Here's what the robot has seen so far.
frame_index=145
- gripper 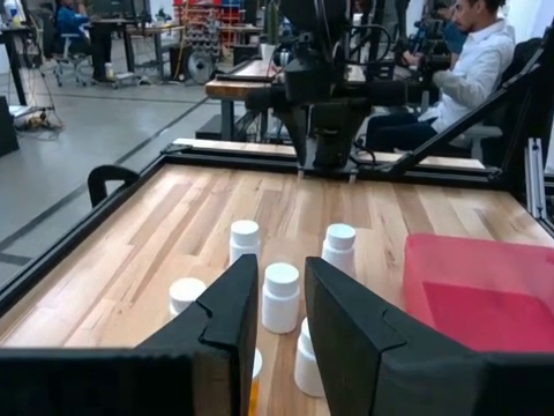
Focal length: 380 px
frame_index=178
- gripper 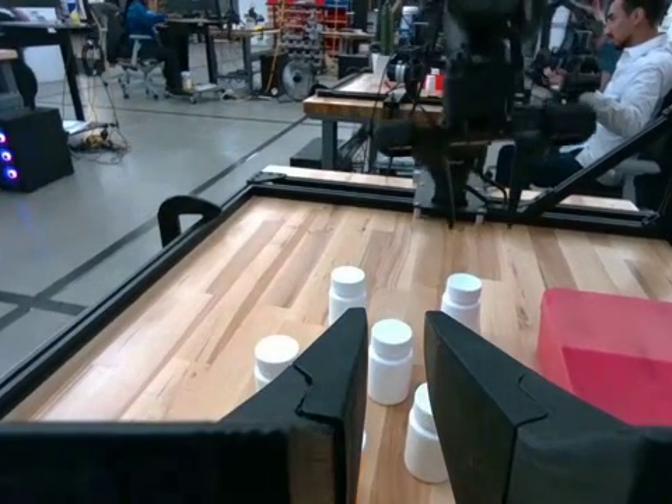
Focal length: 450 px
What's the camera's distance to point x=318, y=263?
63.7 centimeters.
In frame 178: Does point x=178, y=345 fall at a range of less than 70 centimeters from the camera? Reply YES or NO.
YES.
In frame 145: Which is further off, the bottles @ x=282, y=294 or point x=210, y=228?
Point x=210, y=228.
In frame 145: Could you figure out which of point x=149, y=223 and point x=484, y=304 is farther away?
Point x=149, y=223.
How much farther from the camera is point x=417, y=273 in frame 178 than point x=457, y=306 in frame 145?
15.1 centimeters.
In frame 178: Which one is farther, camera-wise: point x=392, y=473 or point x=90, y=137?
Point x=90, y=137.
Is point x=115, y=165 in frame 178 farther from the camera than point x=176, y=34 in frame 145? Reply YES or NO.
NO.
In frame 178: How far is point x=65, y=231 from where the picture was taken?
257.3 centimeters.
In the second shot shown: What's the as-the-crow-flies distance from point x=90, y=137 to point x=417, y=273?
393.7 centimeters.
